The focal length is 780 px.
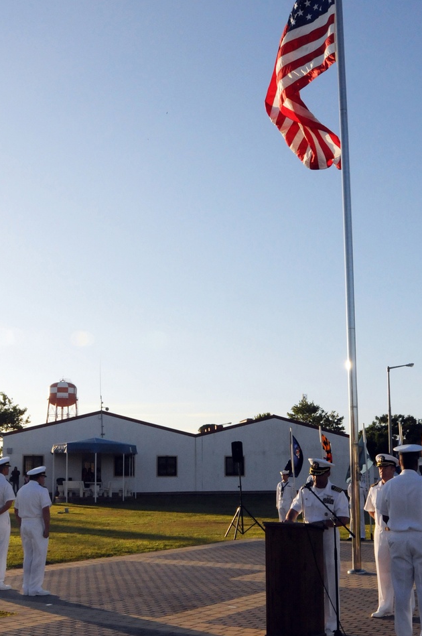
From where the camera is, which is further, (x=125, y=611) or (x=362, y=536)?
(x=362, y=536)

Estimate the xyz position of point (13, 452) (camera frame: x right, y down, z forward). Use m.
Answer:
(-12.42, 8.46, 48.76)

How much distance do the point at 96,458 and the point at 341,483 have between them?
15.0m

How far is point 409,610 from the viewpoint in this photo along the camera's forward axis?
8.01 meters

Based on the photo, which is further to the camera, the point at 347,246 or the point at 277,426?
the point at 277,426

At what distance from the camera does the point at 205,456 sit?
48.9m

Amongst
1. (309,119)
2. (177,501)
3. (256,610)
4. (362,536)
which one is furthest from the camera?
(177,501)

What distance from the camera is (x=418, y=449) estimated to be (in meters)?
8.20

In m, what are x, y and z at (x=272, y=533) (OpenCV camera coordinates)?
(0.65, 2.29, 8.21)

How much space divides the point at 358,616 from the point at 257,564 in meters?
5.66

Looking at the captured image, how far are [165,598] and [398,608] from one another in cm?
432

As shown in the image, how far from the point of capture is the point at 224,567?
14972 mm

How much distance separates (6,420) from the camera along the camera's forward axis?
7560cm

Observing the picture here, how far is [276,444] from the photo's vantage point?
159ft

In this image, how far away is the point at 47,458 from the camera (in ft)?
160

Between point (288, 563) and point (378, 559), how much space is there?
2.25 metres

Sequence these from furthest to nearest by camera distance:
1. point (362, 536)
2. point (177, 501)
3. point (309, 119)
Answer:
point (177, 501) → point (362, 536) → point (309, 119)

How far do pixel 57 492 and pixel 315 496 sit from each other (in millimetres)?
40223

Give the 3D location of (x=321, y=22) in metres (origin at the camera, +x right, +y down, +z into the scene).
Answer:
(1.97, -5.25, 13.94)

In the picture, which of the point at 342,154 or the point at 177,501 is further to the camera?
the point at 177,501

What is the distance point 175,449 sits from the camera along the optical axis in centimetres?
4950

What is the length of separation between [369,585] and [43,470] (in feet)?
18.1

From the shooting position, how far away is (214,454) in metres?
48.9
